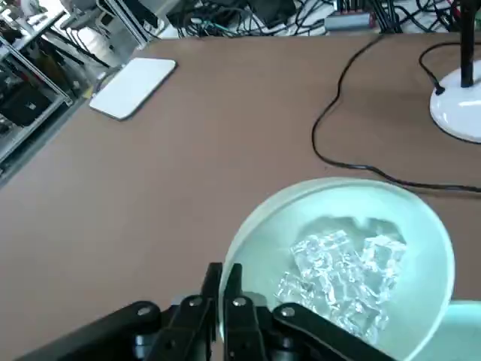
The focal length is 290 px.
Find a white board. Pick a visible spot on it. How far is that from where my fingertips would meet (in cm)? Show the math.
Where the fingertips would meet: at (226, 279), depth ≈ 15.6 cm
White board: at (134, 83), depth ≈ 91.2 cm
Ahead = object depth - fingertip depth = 91.2 - 15.6 = 75.6 cm
Right of the fingertips ≈ -33.0 cm
Down from the fingertips ≈ -37.0 cm
Total distance = sqrt(ahead^2 + right^2 + down^2) = sqrt(75.6^2 + (-33.0)^2 + (-37.0)^2) = 90.4 cm
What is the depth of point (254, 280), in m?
0.179
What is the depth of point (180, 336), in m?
0.082
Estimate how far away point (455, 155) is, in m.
0.342
